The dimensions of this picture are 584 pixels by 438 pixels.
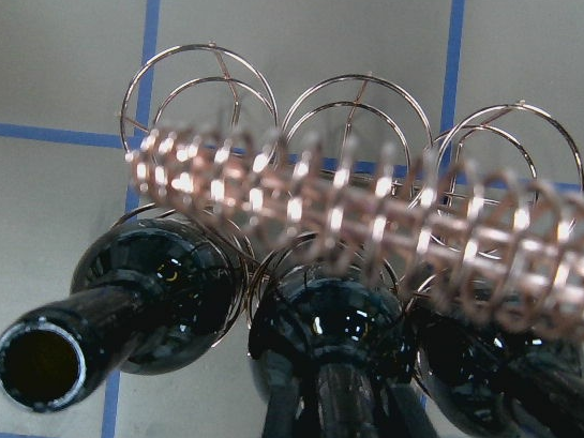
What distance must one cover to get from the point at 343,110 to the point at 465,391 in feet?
0.768

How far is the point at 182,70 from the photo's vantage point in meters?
0.389

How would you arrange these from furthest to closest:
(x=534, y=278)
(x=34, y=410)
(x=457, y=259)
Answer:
(x=457, y=259)
(x=534, y=278)
(x=34, y=410)

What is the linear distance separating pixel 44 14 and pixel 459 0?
323mm

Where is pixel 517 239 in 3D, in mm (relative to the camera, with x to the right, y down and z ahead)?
(88, 8, 191)

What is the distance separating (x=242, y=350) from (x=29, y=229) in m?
0.190

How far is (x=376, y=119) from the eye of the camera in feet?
1.257

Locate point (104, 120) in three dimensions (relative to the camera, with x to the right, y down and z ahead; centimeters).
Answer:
(-14.5, -7.6, 39.0)

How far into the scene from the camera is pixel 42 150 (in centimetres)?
39.0

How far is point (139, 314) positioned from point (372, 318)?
86mm

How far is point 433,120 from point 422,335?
0.192m

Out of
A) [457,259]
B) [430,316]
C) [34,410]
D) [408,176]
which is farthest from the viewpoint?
[408,176]

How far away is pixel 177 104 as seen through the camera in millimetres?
389

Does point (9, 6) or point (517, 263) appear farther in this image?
point (9, 6)

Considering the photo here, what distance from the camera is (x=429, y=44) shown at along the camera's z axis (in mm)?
384

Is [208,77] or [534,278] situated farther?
[208,77]

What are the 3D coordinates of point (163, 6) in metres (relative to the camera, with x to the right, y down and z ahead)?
(-0.099, -0.164, 0.391)

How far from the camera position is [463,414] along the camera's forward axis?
8.79 inches

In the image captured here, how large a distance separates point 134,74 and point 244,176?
0.696 ft

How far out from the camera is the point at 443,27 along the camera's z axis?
385 millimetres

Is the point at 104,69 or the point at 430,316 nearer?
the point at 430,316

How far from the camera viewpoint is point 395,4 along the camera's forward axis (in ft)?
1.266

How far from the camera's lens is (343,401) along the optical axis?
0.138 metres
